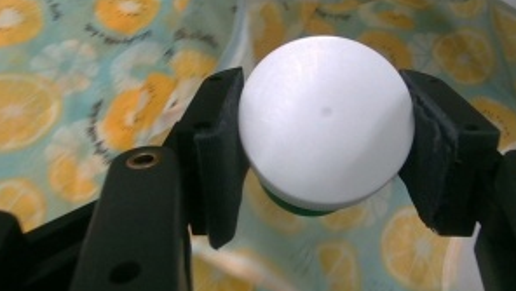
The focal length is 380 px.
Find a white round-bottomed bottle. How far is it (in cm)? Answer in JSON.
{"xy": [325, 124], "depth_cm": 8.1}
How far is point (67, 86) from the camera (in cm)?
25.3
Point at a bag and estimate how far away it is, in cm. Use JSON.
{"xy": [30, 101], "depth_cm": 24.3}
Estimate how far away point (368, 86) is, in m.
0.085
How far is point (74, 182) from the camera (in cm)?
22.8
